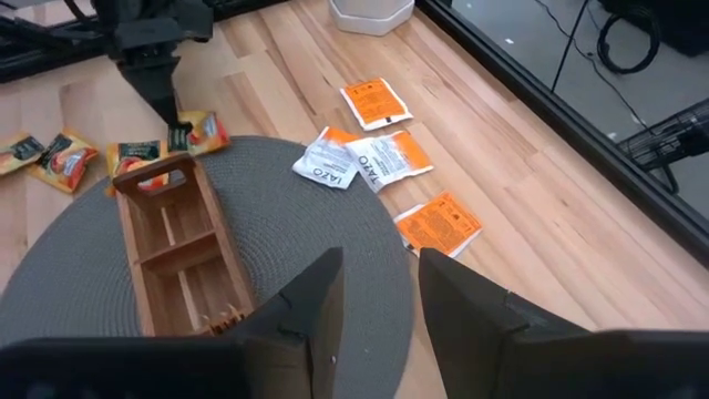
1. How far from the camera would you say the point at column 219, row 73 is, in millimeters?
Close to 487 mm.
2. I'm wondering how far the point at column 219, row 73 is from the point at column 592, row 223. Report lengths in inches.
Approximately 19.1 in.
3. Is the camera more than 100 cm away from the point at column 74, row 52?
no
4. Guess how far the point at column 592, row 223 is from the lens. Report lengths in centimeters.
The camera is 36.1 cm from the point at column 592, row 223.
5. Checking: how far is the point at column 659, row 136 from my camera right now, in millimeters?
Somewhere near 1131 mm.
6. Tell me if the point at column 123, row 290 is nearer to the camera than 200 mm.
no
